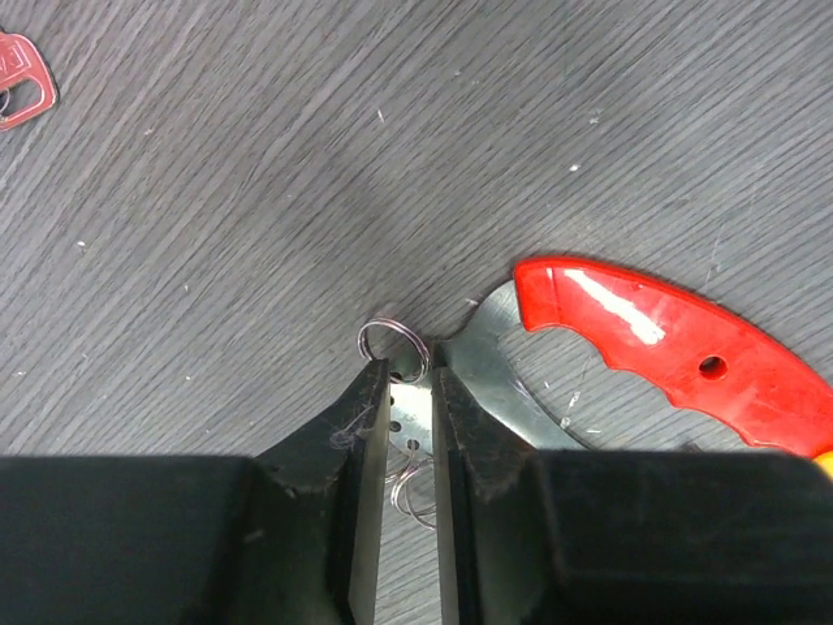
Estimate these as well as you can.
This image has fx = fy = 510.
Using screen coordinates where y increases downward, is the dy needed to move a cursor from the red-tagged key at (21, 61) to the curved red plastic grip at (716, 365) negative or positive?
Positive.
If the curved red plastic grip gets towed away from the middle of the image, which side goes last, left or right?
Left.
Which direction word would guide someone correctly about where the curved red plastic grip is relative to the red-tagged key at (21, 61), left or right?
Right.
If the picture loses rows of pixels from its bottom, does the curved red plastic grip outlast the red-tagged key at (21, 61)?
No.
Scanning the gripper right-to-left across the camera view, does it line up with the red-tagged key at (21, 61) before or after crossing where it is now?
After.
